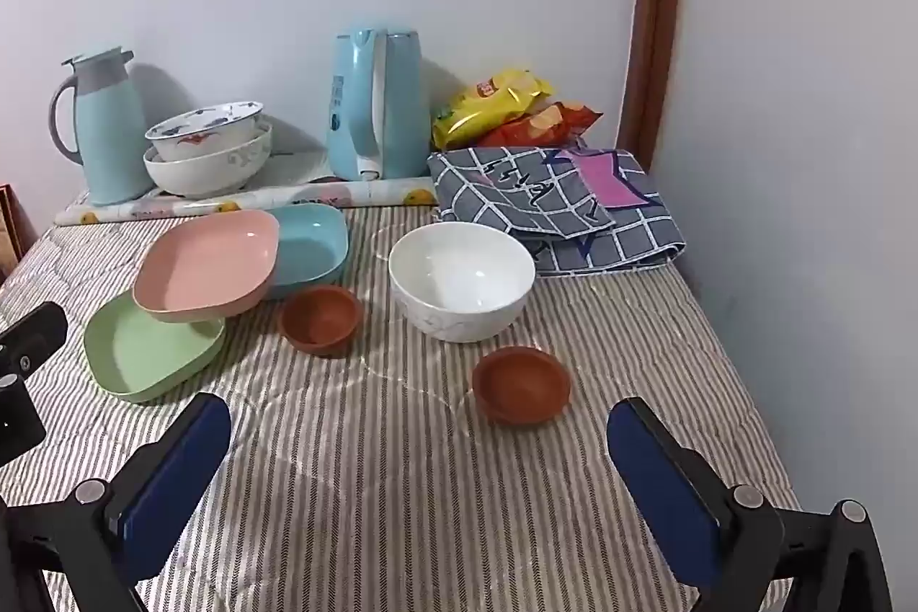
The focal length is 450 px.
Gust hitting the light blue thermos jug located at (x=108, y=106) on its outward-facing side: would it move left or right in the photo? right
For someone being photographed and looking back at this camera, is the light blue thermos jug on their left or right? right
